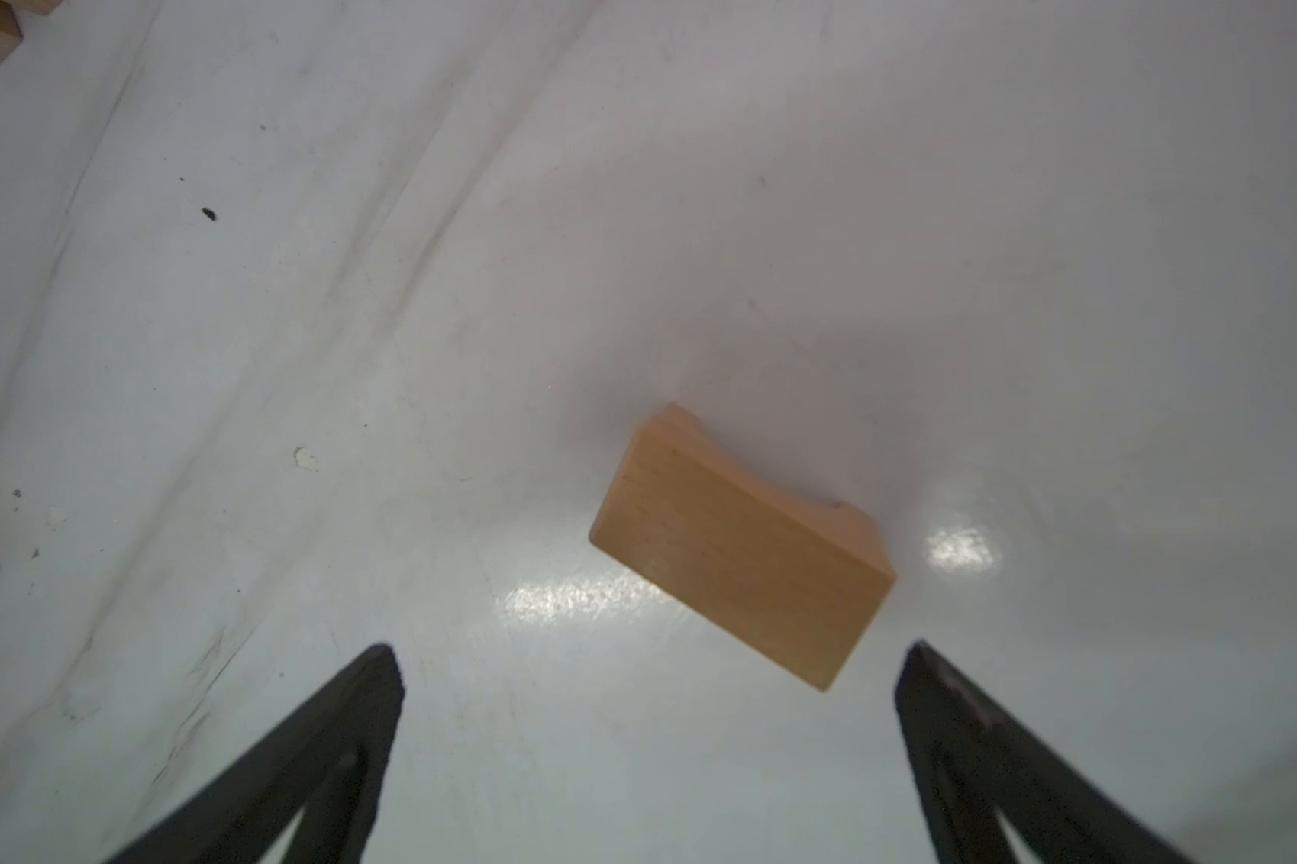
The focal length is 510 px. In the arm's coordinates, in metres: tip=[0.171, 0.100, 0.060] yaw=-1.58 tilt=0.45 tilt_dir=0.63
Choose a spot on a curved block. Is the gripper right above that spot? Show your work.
Curved block: at (739, 548)
Where the gripper would land: (690, 556)
Offset right in the image ≈ 0.016 m
Offset up in the image ≈ 0.016 m
Image right, in the arm's axes = (cos(yaw), sin(yaw)) = (cos(-1.58), sin(-1.58)) = (-0.009, -1.000)
Image up, in the arm's axes = (-sin(yaw), cos(yaw)) = (1.000, -0.009)
Move = offset right * image right + offset up * image up = 0.016 * (-0.009, -1.000) + 0.016 * (1.000, -0.009) = (0.016, -0.016) m
Goal = tip + move = (0.171, 0.100) + (0.016, -0.016) = (0.187, 0.084) m
Length of the move = sqrt(0.016^2 + (-0.016)^2) = 0.023 m
Lined up (within 0.02 m)? 0.023 >= 0.02, so no
